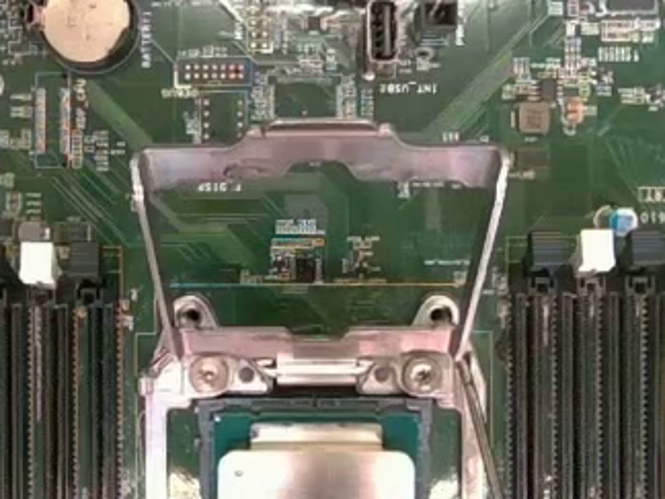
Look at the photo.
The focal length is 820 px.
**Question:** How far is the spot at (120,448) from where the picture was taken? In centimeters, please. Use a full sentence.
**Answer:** The spot at (120,448) is at a depth of 18.0 cm.

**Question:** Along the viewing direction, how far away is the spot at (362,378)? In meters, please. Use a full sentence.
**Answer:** From where the picture was taken, the spot at (362,378) is about 0.178 m away.

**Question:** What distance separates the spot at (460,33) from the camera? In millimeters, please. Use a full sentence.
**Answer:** From the viewpoint of this photo, the spot at (460,33) is 185 mm away.

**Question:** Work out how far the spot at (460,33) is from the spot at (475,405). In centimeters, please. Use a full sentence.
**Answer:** Measured point to point, the spot at (460,33) and the spot at (475,405) are 8.3 cm apart.

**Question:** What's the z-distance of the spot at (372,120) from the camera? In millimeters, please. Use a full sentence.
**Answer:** Measured from the camera, the spot at (372,120) is 179 mm away.

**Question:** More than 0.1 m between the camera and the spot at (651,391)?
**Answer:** yep

